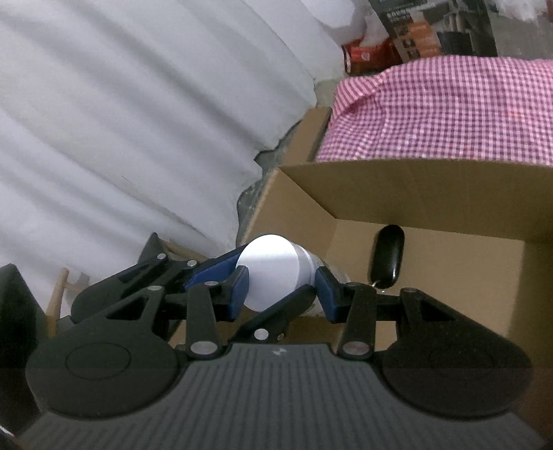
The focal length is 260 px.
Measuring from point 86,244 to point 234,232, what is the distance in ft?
2.227

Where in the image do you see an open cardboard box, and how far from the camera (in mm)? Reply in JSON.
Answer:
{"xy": [397, 194], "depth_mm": 202}

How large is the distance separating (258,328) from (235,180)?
3.920 feet

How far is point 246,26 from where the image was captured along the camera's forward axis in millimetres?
991

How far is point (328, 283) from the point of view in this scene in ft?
0.352

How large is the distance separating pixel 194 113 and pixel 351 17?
1064 millimetres

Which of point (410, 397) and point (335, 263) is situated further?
point (335, 263)

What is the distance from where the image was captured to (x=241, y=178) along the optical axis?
4.162 ft

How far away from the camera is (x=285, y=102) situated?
122.7cm

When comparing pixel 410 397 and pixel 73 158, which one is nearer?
pixel 410 397

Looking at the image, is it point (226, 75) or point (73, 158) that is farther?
point (226, 75)

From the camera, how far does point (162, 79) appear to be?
864 millimetres

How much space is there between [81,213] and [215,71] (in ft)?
2.639

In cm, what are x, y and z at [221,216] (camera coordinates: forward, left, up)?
(117.1, 27.0, -2.1)

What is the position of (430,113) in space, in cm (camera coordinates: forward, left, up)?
(27.9, -19.6, 12.9)

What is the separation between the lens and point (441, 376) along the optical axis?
0.134ft

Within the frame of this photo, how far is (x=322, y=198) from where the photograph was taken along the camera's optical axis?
0.272 m

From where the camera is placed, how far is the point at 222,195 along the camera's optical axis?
1.195 m
